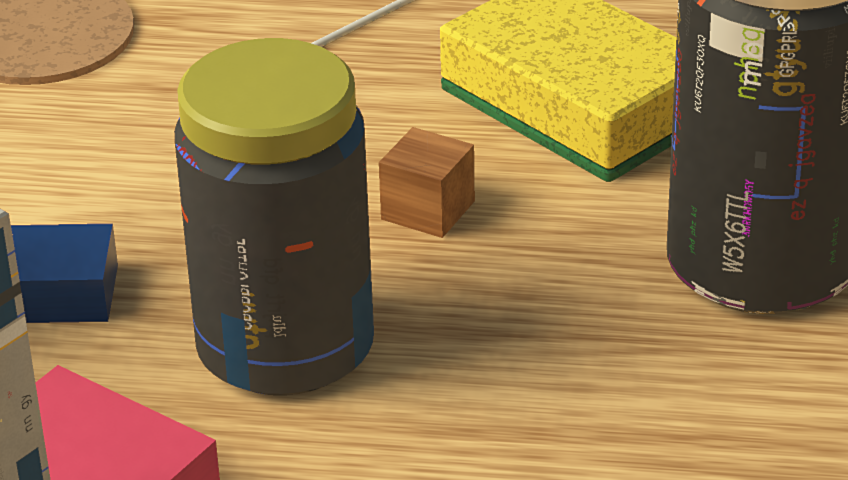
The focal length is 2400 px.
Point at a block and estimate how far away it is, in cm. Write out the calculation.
Pixel: (427, 182)
Edges: (413, 228), (440, 135)
Span in the image = sqrt((440 - 413)^2 + (228 - 135)^2) = 97 px
True span ≈ 4.0 cm
Depth = focal length * true span / span in the image = 2400 * 4.0 / 97 = 99.0 cm
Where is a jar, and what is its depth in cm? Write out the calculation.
Pixel: (275, 215)
Edges: (260, 39), (295, 394)
Span in the image = sqrt((295 - 260)^2 + (394 - 39)^2) = 357 px
True span ≈ 13.2 cm
Depth = focal length * true span / span in the image = 2400 * 13.2 / 357 = 88.7 cm
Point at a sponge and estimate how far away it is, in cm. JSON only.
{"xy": [567, 78], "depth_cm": 101.0}
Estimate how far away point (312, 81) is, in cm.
85.1
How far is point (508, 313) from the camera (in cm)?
93.8
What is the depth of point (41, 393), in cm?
85.7
